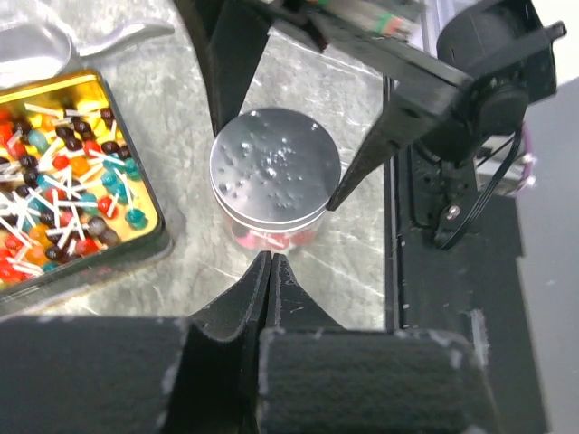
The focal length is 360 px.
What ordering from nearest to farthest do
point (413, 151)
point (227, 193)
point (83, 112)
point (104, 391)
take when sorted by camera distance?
point (104, 391) → point (227, 193) → point (83, 112) → point (413, 151)

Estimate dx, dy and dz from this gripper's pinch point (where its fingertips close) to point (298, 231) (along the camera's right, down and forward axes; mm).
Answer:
(12, -10, 79)

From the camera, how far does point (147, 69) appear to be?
0.378m

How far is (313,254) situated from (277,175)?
113 millimetres

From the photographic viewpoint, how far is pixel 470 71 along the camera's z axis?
25.6cm

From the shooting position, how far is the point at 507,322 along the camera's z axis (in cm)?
30.9

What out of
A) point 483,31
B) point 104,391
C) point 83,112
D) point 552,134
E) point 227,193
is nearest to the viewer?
point 104,391

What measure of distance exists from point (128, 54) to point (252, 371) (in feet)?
1.396

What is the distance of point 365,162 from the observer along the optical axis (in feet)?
0.600

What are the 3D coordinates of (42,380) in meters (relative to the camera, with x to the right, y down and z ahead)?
(-0.021, 0.014, 0.030)

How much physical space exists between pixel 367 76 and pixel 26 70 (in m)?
0.364

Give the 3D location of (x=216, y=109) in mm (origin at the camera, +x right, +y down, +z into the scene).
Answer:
(-44, -68, 219)

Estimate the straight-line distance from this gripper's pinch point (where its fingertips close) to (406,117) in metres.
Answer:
0.079

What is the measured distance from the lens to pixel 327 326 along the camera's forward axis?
75 millimetres

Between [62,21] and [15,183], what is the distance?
21.5cm

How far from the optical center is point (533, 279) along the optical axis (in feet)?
1.086

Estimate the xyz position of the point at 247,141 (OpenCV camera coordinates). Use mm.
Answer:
(-26, -50, 230)

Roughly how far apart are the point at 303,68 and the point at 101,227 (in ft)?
0.901

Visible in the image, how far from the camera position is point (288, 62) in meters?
0.406

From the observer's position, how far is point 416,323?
302 mm

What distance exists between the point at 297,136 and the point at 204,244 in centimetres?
13.2

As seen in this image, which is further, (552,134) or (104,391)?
(552,134)

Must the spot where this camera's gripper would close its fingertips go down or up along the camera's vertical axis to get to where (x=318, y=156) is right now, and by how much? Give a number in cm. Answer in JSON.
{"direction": "up", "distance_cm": 5.8}

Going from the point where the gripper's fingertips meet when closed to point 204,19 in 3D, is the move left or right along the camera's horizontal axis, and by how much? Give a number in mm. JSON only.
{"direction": "left", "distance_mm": 34}

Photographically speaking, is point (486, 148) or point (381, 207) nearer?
point (381, 207)

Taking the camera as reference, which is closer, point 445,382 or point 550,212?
point 445,382

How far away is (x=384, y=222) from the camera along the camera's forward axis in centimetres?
33.8
